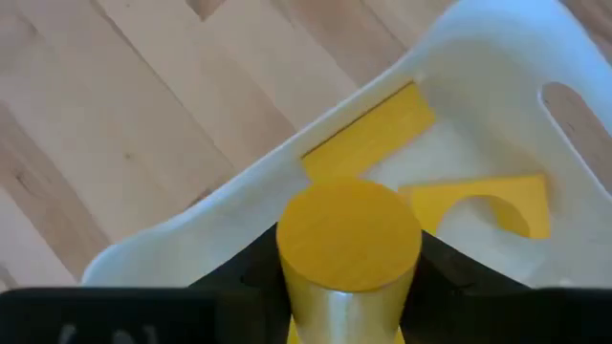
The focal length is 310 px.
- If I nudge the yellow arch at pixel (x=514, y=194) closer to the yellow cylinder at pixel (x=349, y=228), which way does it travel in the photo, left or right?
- left
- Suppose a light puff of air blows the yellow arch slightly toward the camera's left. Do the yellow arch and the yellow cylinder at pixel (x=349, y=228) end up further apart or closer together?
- closer together
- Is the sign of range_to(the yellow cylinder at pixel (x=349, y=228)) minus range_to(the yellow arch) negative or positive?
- negative
